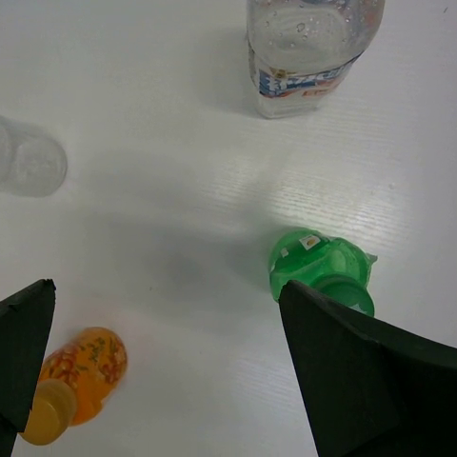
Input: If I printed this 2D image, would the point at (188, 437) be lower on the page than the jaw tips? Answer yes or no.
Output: Yes.
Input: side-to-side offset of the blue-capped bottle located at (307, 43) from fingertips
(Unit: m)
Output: right: 0.068
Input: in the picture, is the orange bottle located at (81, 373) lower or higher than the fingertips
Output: Lower.
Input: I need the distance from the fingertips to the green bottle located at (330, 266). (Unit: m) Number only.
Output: 0.124
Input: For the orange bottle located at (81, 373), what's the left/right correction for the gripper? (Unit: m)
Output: left: 0.071
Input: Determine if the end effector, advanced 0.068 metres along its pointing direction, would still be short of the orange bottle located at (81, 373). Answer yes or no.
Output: No.
